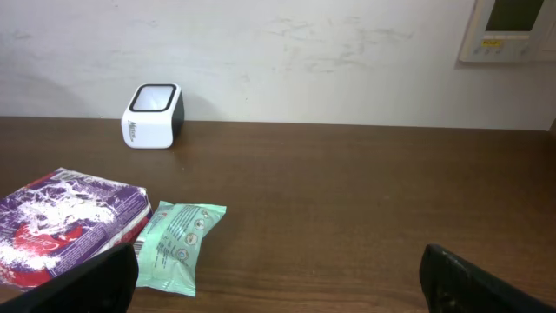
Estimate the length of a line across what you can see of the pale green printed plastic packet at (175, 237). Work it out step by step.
Physical span ≈ 9.5 cm
Opposite edges: (157, 289), (188, 204)
Span in pixels = √((188 - 157)² + (289 - 204)²) = 90 px
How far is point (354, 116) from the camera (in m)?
0.610
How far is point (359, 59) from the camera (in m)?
0.550
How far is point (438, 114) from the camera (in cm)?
59.7
